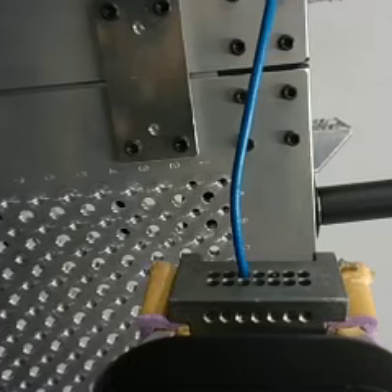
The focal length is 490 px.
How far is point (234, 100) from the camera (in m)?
0.31
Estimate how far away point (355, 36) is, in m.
0.53
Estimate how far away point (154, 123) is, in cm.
30.9
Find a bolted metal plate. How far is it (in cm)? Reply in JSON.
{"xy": [142, 81], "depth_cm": 30.1}
